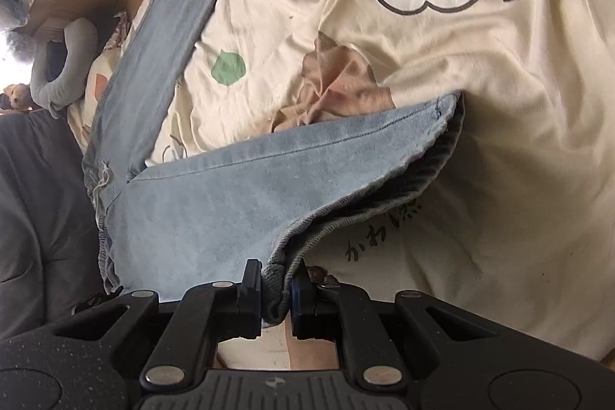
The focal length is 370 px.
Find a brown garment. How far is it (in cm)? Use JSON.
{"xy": [337, 86], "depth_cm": 29.0}
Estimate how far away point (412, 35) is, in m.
0.256
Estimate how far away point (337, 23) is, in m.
0.298
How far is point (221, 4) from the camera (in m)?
0.472
